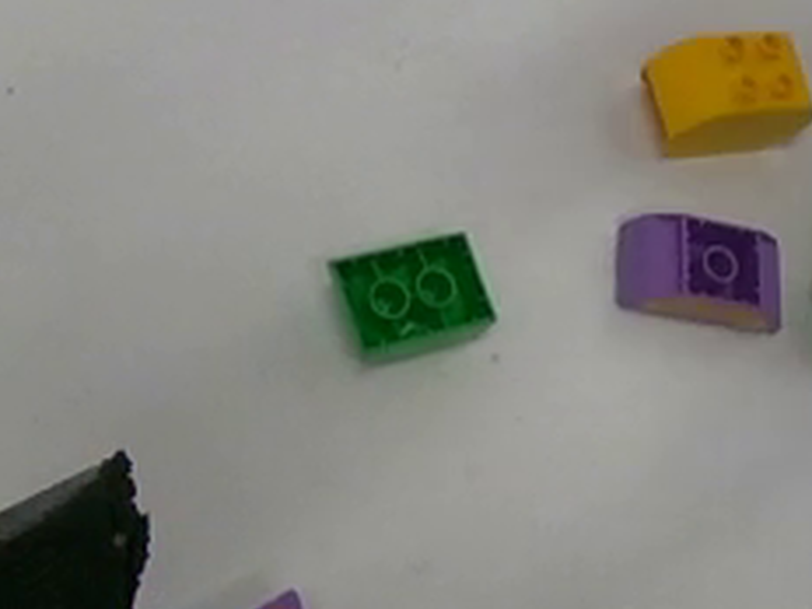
Since the yellow brick at pixel 719,89 won't move, the green brick at pixel 418,299 must go to the right in the image to meet it.
The purple brick at pixel 680,264 is placed, relative to the green brick at pixel 418,299, to the right in this shot.
The way the yellow brick at pixel 719,89 must go, vertically in the frame, to land at the purple brick at pixel 680,264 is down.
